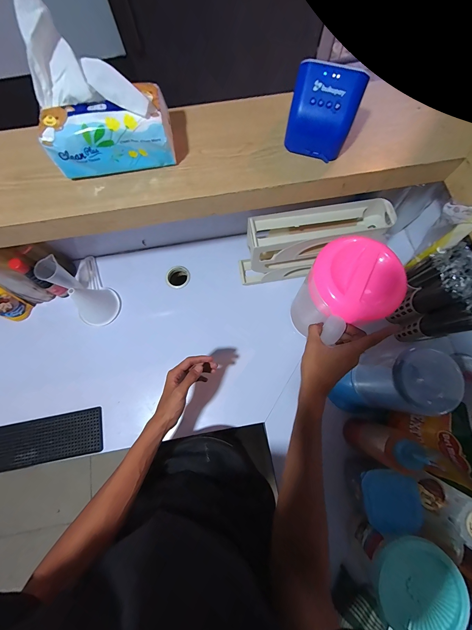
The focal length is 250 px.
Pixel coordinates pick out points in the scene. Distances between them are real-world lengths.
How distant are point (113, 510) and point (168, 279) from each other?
0.494 m

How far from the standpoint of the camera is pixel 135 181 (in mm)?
416

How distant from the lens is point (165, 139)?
0.371m

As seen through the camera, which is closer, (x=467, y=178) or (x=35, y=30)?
(x=35, y=30)

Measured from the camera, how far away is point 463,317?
438mm

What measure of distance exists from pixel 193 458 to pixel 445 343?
672mm

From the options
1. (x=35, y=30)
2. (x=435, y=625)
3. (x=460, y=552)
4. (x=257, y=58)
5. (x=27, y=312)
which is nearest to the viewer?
(x=35, y=30)

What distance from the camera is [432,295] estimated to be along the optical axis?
1.596ft

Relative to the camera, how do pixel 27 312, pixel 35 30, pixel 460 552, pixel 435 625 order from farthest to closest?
pixel 27 312 → pixel 460 552 → pixel 435 625 → pixel 35 30

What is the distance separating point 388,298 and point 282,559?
403 mm

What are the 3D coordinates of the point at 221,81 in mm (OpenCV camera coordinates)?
(-71, -1174, 1266)

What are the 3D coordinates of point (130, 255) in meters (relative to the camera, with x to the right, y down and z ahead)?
(-0.299, -0.167, 0.711)

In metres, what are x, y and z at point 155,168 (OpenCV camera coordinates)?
(-0.134, -0.244, 0.419)

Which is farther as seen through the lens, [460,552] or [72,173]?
[460,552]

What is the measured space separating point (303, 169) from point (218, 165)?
14.3 cm

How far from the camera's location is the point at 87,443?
0.582 metres

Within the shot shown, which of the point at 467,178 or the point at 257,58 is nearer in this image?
the point at 467,178

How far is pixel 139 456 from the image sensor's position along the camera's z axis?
0.406 meters

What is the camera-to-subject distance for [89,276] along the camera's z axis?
0.686m

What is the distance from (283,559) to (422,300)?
507 millimetres

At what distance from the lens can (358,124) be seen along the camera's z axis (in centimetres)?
44.5

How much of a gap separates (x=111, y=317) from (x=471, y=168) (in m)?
0.787

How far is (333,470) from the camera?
0.581 meters
